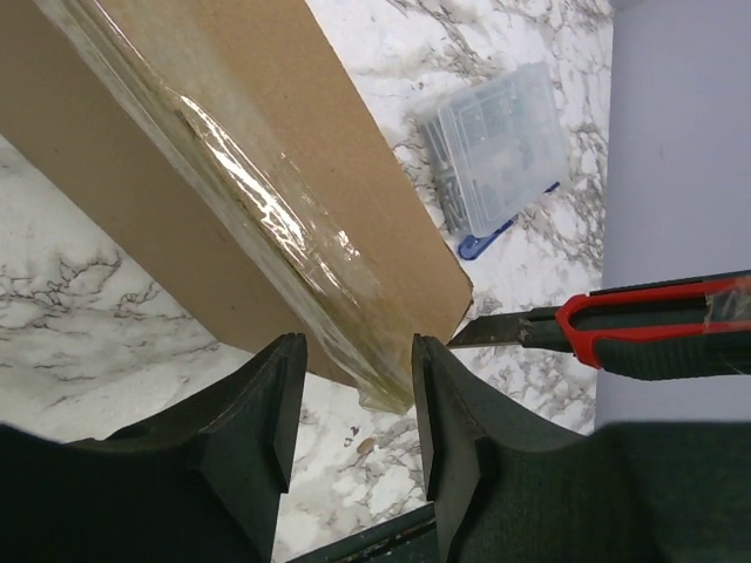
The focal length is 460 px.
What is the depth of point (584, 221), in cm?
70.2
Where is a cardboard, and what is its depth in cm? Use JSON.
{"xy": [61, 117], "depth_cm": 16.6}
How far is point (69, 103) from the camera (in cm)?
15.3
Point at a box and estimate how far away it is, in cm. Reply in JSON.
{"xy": [496, 143], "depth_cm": 45.9}
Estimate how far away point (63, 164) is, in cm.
20.7
